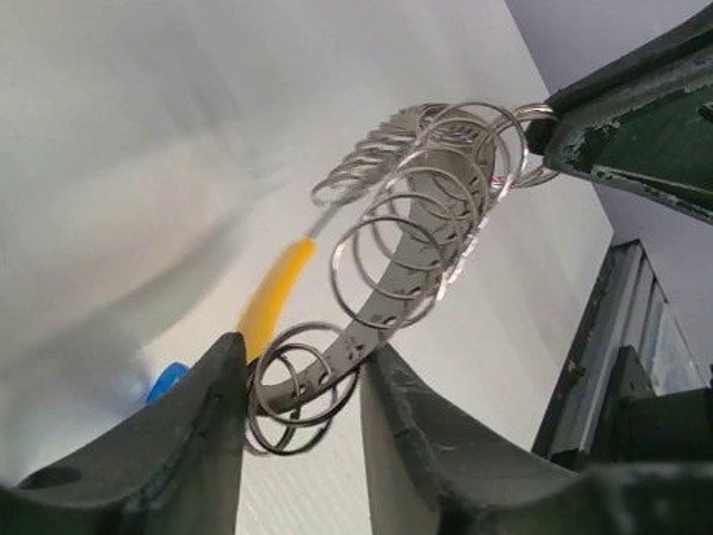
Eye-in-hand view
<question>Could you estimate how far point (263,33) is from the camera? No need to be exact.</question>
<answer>~31 centimeters.</answer>
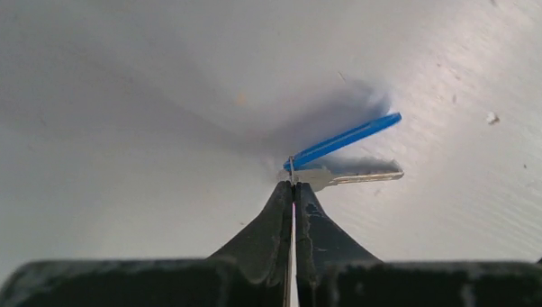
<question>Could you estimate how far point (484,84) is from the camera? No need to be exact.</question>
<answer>~14 centimeters.</answer>
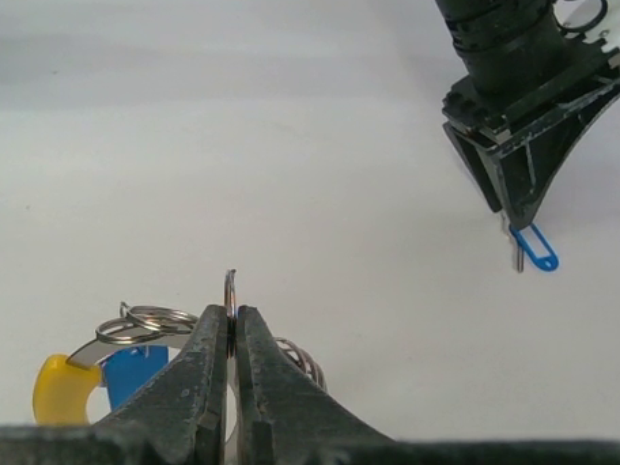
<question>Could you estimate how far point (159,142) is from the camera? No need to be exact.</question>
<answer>~44 centimeters.</answer>
